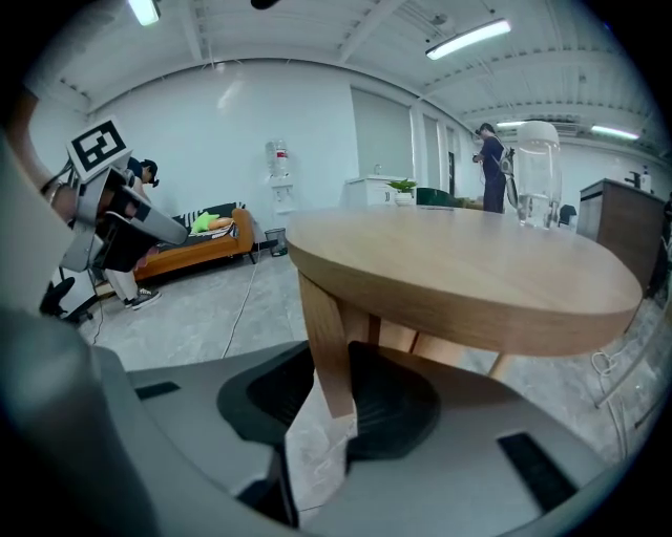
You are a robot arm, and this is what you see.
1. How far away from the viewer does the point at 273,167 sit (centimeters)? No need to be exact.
The point at 273,167 is at a depth of 156 centimeters.
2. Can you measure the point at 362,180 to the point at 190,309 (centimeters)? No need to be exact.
The distance separating the point at 362,180 and the point at 190,309 is roughly 212 centimeters.
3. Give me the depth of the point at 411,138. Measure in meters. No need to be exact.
Looking through the camera, the point at 411,138 is about 2.51 meters away.
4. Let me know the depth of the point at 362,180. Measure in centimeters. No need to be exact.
From the viewpoint of this photo, the point at 362,180 is 183 centimeters away.
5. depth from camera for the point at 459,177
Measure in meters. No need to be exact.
The point at 459,177 appears at a camera distance of 3.33 meters.
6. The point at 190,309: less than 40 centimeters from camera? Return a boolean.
False
